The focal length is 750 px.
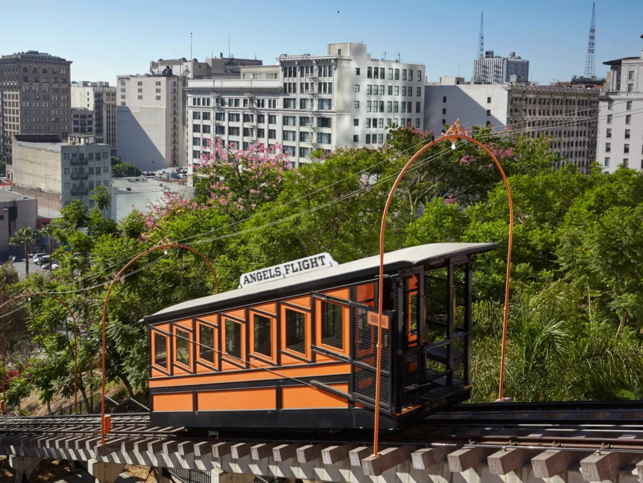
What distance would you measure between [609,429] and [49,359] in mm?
24977

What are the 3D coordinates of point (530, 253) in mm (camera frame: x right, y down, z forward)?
(8853, 505, 31600)

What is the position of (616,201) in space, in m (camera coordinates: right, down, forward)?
(15.63, -2.14, 39.53)

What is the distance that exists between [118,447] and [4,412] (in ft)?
62.7

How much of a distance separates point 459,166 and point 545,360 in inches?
1198

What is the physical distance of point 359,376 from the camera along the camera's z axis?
12784 mm

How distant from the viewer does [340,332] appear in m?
13.0

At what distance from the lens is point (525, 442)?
1162 cm

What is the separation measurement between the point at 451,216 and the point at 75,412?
17675 mm

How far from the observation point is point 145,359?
1070 inches

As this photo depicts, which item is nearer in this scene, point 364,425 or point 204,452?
point 364,425

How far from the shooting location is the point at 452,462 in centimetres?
1108

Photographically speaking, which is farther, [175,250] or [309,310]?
[175,250]

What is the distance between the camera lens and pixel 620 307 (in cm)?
2397

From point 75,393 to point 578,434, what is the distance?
20979 mm

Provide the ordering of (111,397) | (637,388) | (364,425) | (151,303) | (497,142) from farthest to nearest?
(497,142) > (111,397) > (151,303) > (637,388) > (364,425)

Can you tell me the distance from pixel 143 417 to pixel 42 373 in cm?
951

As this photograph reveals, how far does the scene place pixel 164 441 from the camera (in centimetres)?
1800

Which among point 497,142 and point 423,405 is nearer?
point 423,405

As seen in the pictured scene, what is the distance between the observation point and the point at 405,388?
12551 millimetres

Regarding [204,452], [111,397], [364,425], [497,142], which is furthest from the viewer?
[497,142]

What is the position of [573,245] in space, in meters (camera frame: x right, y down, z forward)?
(9.43, 0.13, 27.95)

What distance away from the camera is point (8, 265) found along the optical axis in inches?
2844
